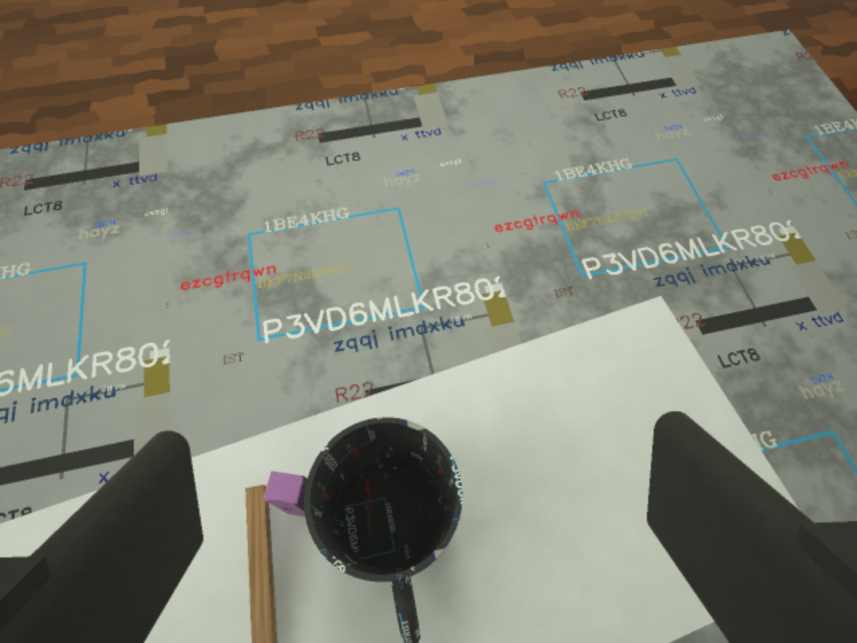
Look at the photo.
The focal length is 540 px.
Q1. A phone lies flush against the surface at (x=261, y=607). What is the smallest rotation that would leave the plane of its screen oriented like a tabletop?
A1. ~0°

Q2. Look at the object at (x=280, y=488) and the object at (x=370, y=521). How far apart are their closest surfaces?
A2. ~0.9 cm

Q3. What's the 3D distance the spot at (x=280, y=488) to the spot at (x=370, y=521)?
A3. ~8.0 cm

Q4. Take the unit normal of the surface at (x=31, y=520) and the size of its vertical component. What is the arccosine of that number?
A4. ~1°

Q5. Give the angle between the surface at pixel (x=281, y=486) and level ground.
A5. ~0°

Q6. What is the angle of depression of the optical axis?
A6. ~63°

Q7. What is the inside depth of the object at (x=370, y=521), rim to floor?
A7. ~9.0 cm

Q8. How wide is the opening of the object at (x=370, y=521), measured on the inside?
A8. ~8.0 cm

